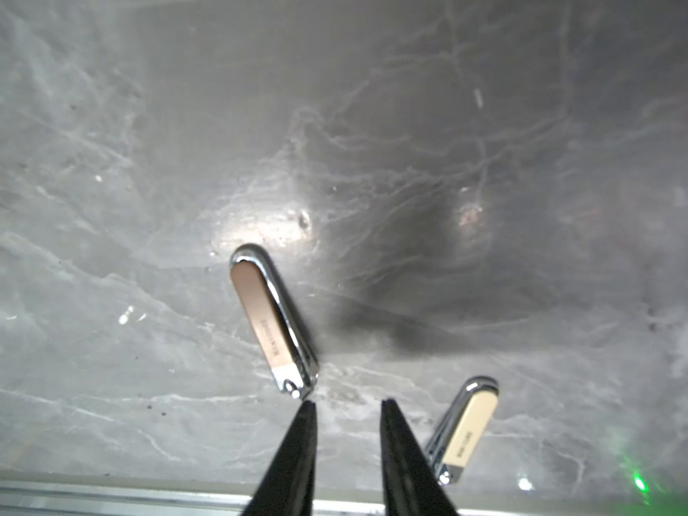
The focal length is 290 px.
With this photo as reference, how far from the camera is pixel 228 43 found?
0.215 ft

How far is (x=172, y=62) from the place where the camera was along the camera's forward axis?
0.223ft

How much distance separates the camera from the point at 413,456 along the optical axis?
74mm

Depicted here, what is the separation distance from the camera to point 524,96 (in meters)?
0.068

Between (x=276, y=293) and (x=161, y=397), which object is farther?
(x=161, y=397)

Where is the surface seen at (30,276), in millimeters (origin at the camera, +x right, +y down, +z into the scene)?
(-121, 7, 106)

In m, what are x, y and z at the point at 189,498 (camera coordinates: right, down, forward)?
(-0.100, 0.145, 0.185)

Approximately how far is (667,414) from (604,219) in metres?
0.093

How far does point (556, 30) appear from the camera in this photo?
62 millimetres

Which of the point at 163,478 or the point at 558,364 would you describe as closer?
the point at 558,364

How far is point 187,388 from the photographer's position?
13.3 centimetres

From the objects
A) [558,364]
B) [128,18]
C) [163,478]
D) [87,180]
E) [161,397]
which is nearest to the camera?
[128,18]

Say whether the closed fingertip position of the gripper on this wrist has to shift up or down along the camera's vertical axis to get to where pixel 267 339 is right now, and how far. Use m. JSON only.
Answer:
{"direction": "up", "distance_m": 0.021}

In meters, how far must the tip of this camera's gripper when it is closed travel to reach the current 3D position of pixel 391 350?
0.031

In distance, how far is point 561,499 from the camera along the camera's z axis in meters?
0.154

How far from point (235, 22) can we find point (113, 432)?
0.201 metres

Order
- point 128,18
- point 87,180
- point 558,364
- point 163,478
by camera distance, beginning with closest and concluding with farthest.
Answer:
point 128,18 < point 87,180 < point 558,364 < point 163,478

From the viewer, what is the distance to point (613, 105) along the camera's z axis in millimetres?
68

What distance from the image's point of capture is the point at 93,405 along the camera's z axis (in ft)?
0.481

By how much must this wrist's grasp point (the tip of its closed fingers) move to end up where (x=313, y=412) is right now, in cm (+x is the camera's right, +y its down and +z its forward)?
(-0.8, 0.2, 0.9)

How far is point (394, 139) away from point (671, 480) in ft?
0.637

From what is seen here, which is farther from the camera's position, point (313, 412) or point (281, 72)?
point (313, 412)

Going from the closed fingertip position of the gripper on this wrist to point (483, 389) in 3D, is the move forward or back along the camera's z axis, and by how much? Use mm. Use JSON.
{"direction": "forward", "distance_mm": 18}

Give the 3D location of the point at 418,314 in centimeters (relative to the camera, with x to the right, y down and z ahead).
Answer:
(2.6, 1.8, 10.2)

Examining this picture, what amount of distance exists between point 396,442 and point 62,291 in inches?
5.19

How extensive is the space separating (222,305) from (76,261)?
5.4cm

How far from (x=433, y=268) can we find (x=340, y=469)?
125mm
